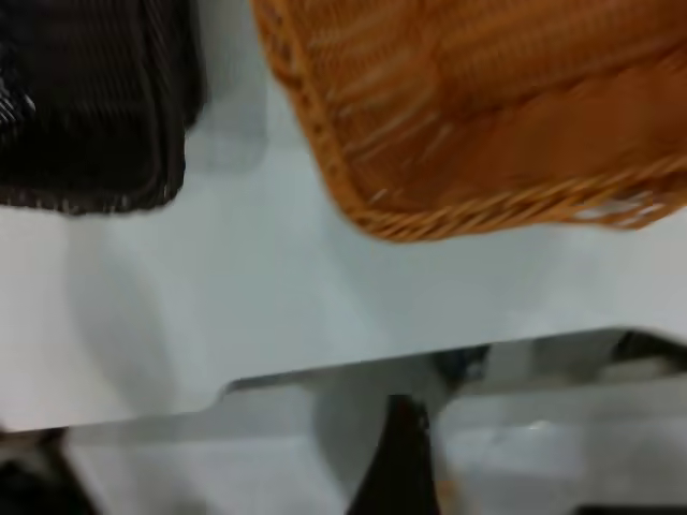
how far away is the surface at x=680, y=104 from the surface at x=223, y=253
Answer:
~0.323 m
From the camera, how far is the surface at x=438, y=128?
Answer:
~0.348 m
Range to the surface at x=25, y=187?
Answer:
~0.419 m
Estimate depth: the surface at x=680, y=104.
Answer:
~0.265 m
Is the surface at x=223, y=253 or the surface at x=92, y=185 the nearer one?
Answer:
The surface at x=92, y=185
Tell me the distance from the camera to the surface at x=350, y=89.
Answer:
~0.317 m
What is the direct line distance between the surface at x=438, y=128 and the surface at x=350, y=89?
Answer:
~0.058 m
Work out how far the surface at x=453, y=190 is from the camera's viewpoint.
Answer:
~0.294 m
